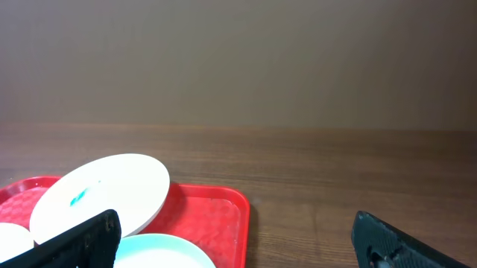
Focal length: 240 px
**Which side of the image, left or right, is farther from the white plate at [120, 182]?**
right

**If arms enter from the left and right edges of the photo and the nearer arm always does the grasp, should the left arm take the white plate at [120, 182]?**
yes

